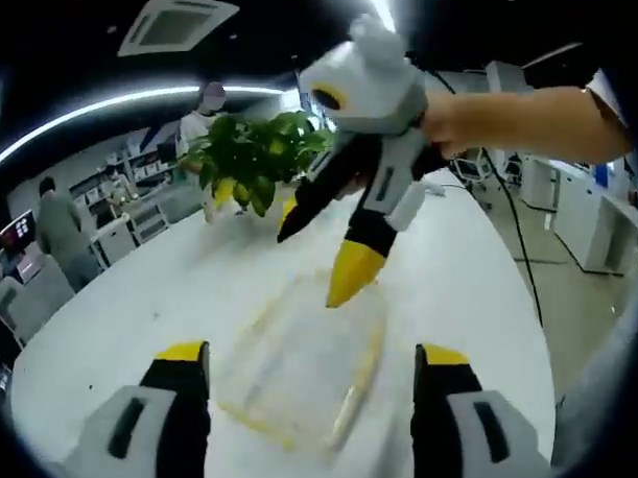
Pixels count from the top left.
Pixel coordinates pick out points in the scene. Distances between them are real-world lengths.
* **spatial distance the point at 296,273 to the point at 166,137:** 248.3 inches
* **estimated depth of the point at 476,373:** 5.9 inches
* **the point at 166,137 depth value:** 171.7 inches
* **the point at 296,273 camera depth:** 14.8 inches
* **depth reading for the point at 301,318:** 10.9 inches
